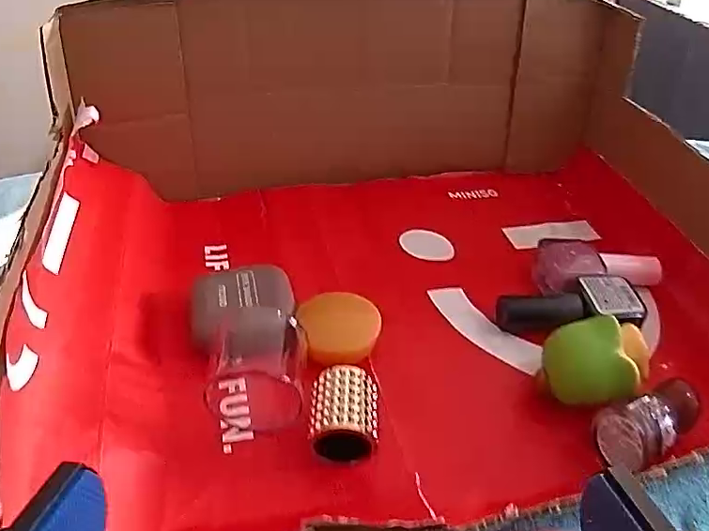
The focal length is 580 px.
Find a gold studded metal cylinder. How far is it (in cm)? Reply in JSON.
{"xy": [346, 399], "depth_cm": 20.9}
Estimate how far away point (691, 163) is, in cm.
29.0
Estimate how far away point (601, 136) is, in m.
0.376
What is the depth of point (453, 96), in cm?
35.5
